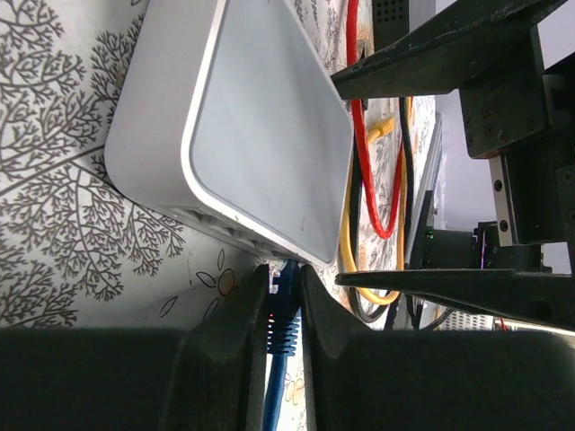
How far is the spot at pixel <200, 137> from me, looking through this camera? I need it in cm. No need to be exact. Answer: 8 cm
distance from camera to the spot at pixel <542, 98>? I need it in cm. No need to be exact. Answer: 15 cm
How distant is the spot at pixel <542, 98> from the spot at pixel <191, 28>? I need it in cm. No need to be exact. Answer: 14 cm
